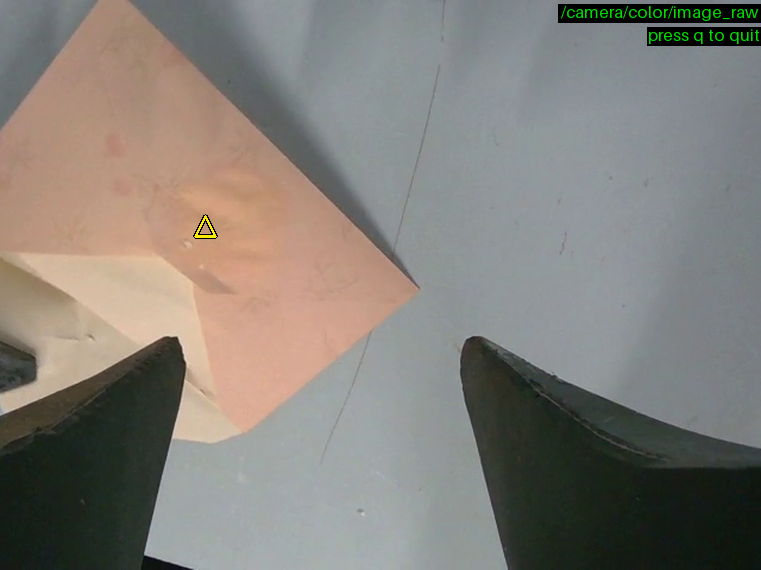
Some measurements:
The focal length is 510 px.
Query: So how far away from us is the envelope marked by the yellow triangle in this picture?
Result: 8.3 inches
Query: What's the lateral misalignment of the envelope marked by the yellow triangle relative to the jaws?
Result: 1.9 inches left
